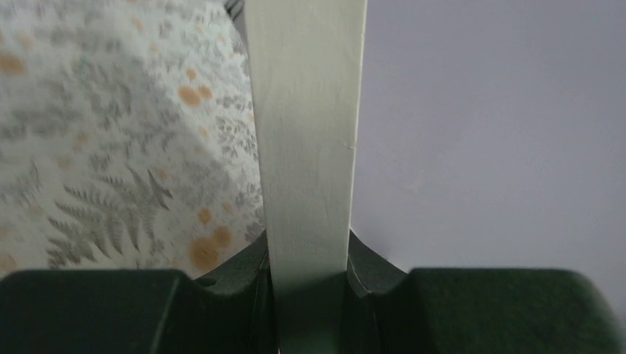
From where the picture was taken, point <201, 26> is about 64 cm away.
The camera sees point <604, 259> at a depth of 62 cm.
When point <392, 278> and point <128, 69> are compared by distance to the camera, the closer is point <392, 278>.
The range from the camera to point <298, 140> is 7 cm.
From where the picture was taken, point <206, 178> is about 48 cm away.
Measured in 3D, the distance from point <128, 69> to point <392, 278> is 51 cm.
